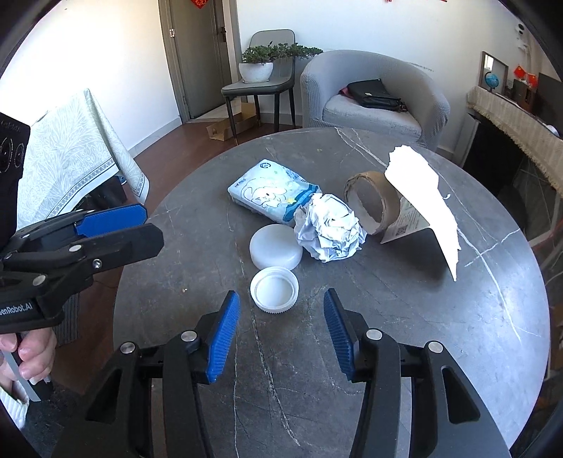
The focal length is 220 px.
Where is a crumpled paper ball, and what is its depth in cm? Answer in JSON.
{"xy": [329, 227], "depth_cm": 13.4}
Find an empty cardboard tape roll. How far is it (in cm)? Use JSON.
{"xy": [371, 202], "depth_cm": 19.4}
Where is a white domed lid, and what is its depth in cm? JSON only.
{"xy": [276, 252], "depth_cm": 15.1}
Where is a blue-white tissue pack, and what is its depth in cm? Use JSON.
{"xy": [271, 194], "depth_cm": 18.4}
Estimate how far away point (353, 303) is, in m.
0.135
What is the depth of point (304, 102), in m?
0.862
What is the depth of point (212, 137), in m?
1.542
